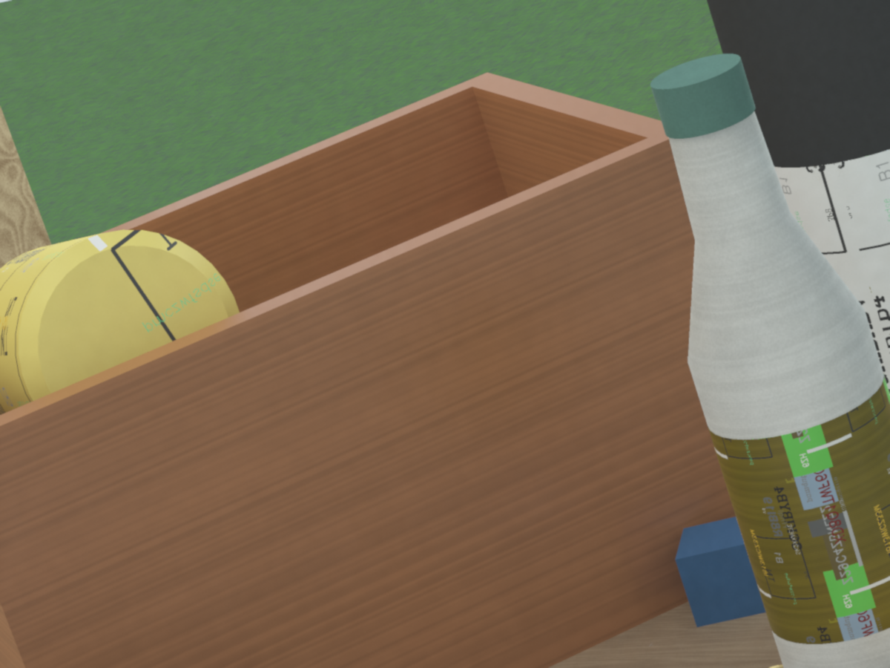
What depth does the camera see the bottle at [782, 381] at? Report lengths in metres. Digits only. 1.11
Does the block at [717, 573] sit beyond the 0.7 meters mark from the camera? Reply YES or NO. YES.
Who's farther from the camera here, pixel [781, 77] or pixel [365, 189]? pixel [365, 189]
the depth at pixel [759, 256]? Report lengths in metres. Digits only. 1.11
Could you estimate how far pixel [506, 190] is from the camera? Report lengths in metres. Digits only. 1.46
Find the real distance, not the image one, between pixel [365, 189] and the block at [717, 573]. Report lengths in metres. Digits only. 0.25
I'm checking: pixel [406, 627] further than 0.6 meters from the camera? Reply YES or NO. YES.
